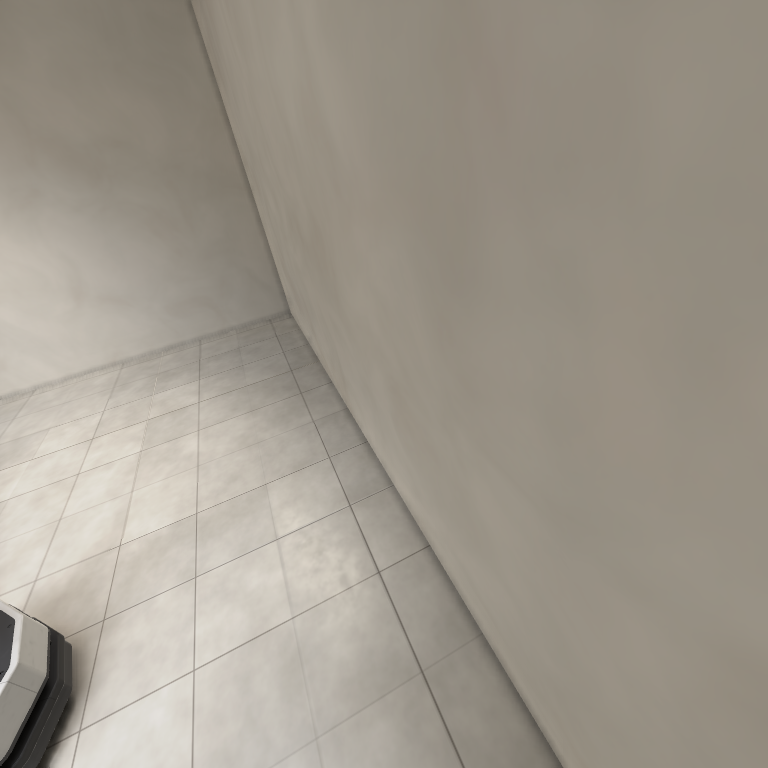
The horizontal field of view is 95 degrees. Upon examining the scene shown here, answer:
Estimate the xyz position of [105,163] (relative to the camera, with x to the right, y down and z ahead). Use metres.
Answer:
(-1.770, -1.401, 2.209)

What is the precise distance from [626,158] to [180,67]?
296.9 centimetres

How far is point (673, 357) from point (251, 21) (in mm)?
1381

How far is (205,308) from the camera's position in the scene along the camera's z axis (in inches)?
112.51

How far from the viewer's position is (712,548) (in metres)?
0.28

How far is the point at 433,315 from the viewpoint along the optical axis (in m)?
0.59

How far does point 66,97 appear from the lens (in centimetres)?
201.2

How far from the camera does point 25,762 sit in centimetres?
84.7

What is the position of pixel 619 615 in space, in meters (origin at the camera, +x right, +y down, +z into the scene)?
(0.282, 0.277, 0.416)

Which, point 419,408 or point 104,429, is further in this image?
point 104,429

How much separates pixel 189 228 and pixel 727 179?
303.7cm

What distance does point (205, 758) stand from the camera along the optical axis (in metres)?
0.87

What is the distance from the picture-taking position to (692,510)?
0.28 metres

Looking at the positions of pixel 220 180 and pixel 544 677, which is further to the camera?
pixel 220 180

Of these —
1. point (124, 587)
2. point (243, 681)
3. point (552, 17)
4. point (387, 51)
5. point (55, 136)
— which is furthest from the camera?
point (55, 136)

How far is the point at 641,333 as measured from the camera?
0.27m

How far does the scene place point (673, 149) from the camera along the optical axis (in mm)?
214

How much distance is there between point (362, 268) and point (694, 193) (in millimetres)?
700

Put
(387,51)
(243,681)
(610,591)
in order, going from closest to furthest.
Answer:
(610,591) → (387,51) → (243,681)

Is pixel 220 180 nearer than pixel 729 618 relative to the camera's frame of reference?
No

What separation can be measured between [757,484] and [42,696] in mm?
1564

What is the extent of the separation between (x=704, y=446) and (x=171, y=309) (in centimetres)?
322.2

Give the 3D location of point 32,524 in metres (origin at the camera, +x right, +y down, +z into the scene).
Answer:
(-1.587, 0.634, 1.570)
